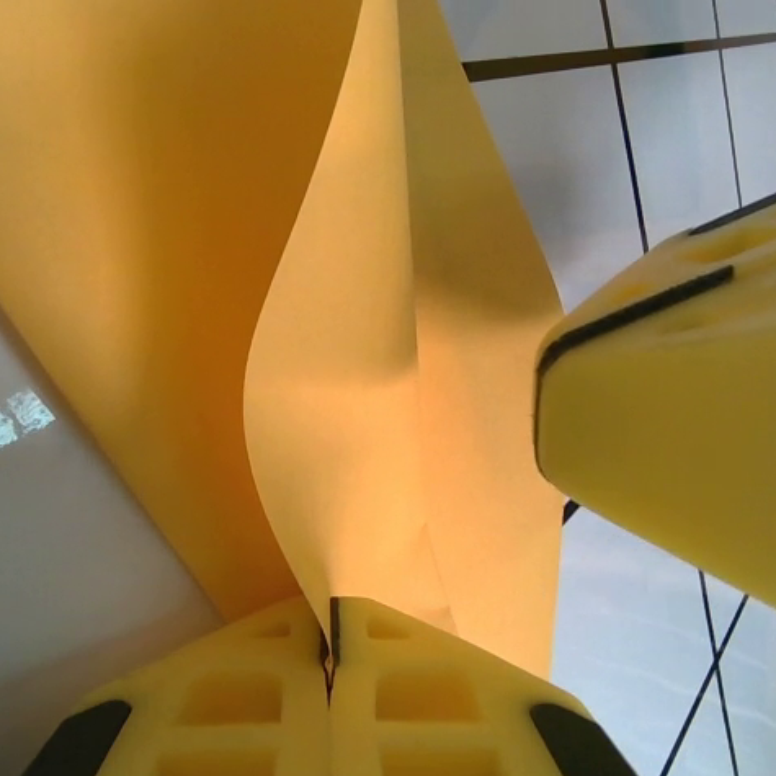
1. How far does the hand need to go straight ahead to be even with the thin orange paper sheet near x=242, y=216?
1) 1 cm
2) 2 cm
2
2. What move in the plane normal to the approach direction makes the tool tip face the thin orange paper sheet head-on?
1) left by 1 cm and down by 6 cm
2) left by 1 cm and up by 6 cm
2
